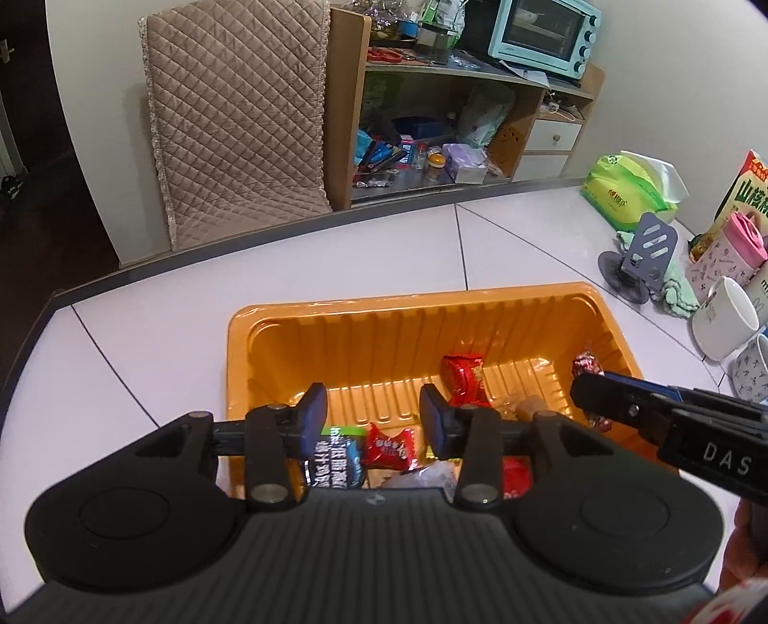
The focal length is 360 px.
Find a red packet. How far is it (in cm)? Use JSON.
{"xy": [464, 378], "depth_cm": 24.3}
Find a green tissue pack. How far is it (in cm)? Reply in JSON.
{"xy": [629, 191], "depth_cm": 40.7}
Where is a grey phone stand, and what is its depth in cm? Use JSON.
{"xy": [643, 259], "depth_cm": 32.4}
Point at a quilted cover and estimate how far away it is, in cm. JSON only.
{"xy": [235, 111], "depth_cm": 70.6}
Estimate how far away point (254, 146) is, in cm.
79.4
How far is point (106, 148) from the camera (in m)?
0.780
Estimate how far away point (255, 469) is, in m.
0.067
